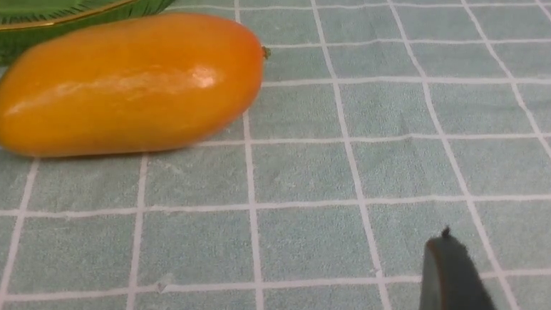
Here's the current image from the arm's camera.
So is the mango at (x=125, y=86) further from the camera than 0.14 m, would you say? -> Yep.
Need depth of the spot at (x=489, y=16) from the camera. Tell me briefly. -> The spot at (x=489, y=16) sits 0.389 m from the camera.
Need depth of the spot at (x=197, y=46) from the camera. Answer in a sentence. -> The camera's distance to the spot at (x=197, y=46) comes out to 0.268 m.
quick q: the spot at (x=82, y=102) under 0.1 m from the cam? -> Nope.
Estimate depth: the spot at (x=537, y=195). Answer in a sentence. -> Along the camera's viewing axis, the spot at (x=537, y=195) is 0.288 m out.
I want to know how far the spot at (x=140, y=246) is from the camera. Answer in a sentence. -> The z-distance from the camera to the spot at (x=140, y=246) is 0.261 m.
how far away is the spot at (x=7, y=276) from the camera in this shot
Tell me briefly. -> The spot at (x=7, y=276) sits 0.249 m from the camera.
